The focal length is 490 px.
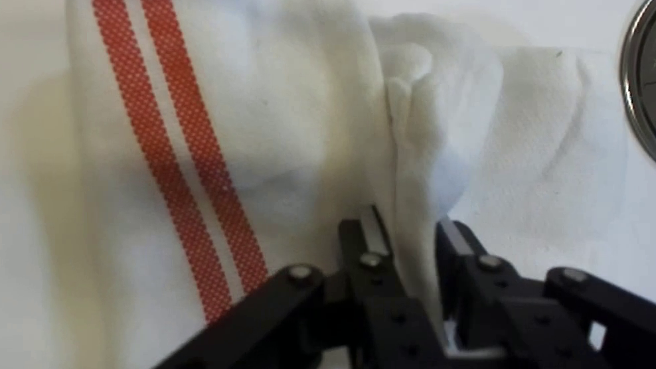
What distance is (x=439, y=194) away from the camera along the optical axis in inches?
5.57

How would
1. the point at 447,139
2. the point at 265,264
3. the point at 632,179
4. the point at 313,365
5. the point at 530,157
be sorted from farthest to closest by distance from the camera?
the point at 632,179, the point at 530,157, the point at 265,264, the point at 447,139, the point at 313,365

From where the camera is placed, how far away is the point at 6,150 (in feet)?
0.60

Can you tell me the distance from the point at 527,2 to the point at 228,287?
0.17 m

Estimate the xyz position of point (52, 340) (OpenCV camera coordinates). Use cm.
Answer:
(-10.6, 6.0, 18.3)

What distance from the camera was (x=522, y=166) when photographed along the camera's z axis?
0.641ft

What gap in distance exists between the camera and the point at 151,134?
0.16 meters

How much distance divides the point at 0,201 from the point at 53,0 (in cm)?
8.1

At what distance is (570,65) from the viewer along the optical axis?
204 millimetres

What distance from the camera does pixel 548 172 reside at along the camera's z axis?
200 millimetres

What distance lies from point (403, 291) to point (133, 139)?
99mm

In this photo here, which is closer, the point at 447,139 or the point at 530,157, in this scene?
the point at 447,139

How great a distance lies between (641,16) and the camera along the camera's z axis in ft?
0.73

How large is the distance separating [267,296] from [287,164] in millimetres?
58

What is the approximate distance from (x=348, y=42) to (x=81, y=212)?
12.1cm

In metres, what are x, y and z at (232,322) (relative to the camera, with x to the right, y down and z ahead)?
(-0.020, 0.029, 0.102)

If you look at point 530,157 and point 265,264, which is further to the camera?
point 530,157

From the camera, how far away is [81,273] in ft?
0.61

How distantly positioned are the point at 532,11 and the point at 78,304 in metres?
0.23

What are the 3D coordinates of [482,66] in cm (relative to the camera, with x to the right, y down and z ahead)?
(5.1, -3.9, 16.4)

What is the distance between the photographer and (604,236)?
0.22m

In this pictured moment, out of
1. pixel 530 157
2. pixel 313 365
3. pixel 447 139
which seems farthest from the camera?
pixel 530 157
